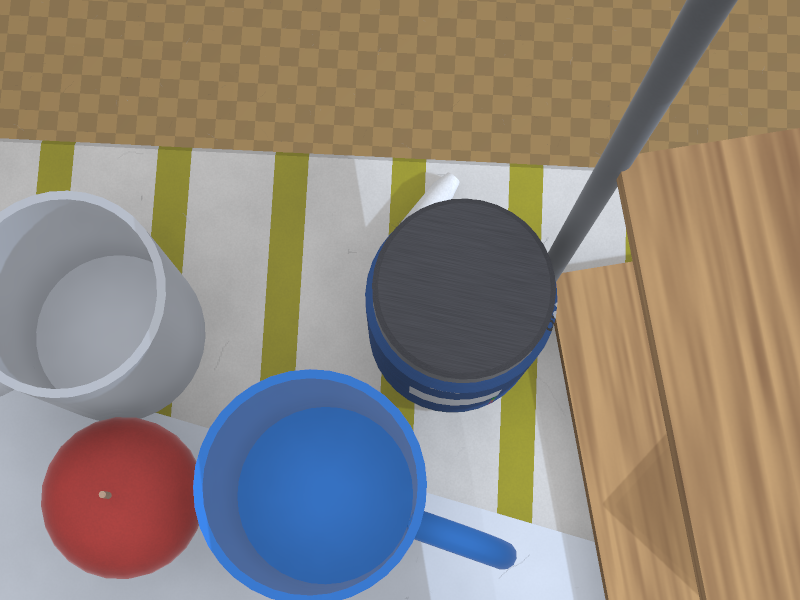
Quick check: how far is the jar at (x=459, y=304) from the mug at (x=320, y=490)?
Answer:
124 millimeters.
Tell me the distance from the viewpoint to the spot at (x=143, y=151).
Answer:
566 millimeters.
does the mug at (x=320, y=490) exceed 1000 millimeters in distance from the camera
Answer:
No.
